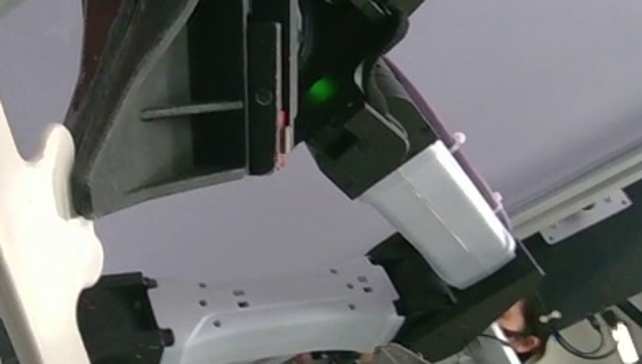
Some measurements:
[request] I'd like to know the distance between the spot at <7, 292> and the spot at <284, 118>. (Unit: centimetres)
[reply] 13 centimeters.
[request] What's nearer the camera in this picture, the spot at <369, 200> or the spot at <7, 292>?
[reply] The spot at <7, 292>.
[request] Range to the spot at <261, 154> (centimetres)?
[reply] 24 centimeters.
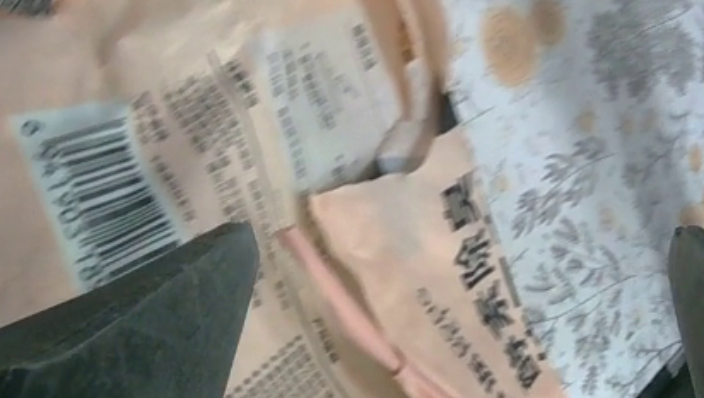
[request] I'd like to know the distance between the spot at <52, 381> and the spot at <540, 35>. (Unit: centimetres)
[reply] 38 centimeters.
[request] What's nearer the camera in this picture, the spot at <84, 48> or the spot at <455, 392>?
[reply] The spot at <84, 48>.
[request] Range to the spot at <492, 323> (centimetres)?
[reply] 33 centimeters.
